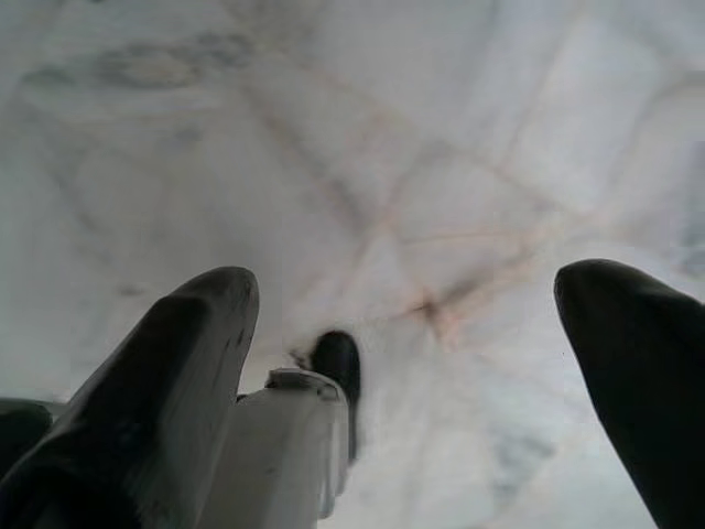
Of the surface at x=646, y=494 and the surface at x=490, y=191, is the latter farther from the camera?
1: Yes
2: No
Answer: 1: Yes
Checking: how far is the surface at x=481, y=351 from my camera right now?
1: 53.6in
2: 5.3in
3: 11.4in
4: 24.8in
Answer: 4: 24.8in
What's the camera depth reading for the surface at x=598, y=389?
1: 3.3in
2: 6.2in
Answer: 1: 3.3in
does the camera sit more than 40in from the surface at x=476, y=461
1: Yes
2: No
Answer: 2: No
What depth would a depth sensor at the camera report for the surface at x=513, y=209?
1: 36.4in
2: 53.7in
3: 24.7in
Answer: 3: 24.7in
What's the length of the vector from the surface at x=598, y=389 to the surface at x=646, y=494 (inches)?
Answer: 0.7in.
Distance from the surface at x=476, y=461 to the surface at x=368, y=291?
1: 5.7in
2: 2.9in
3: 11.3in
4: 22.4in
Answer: 3: 11.3in
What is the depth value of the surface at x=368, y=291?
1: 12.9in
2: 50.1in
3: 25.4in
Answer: 3: 25.4in
